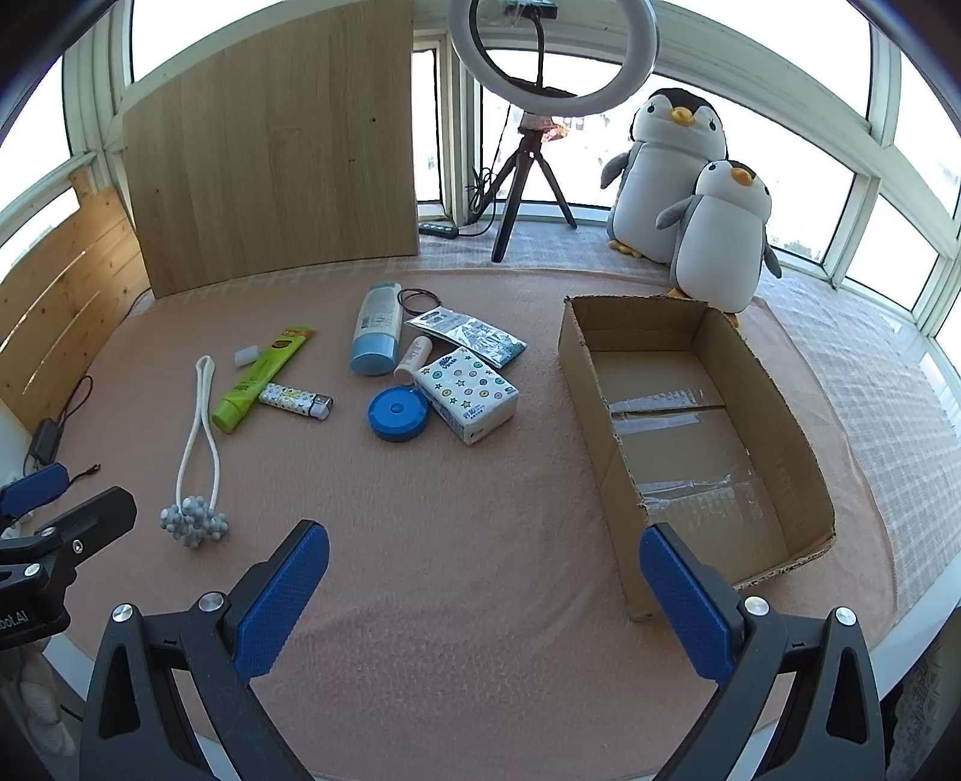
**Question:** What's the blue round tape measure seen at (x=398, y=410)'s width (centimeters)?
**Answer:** 4.9 cm.

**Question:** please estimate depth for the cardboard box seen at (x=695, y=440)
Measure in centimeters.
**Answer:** 28.6 cm.

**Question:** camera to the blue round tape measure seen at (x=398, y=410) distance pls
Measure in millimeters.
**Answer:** 295 mm.

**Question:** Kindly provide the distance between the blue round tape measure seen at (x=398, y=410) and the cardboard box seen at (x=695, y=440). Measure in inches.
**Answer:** 10.1 in.

